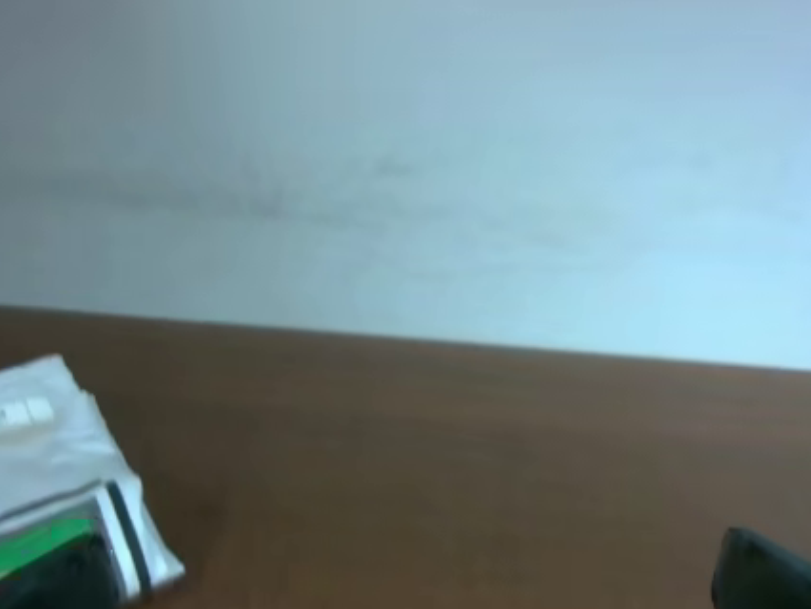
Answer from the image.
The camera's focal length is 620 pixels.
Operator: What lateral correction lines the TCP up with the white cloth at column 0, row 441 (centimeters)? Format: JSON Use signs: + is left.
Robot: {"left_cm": 25.1}
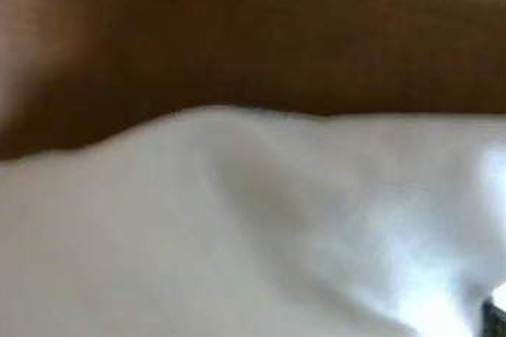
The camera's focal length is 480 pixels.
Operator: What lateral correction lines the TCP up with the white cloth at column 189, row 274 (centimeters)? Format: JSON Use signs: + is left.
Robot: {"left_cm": 1.1}
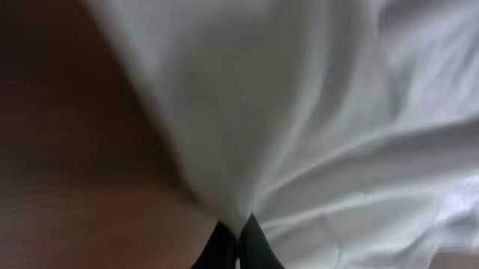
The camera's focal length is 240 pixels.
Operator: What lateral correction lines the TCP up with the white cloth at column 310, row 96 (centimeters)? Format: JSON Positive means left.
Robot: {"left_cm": -3.8}
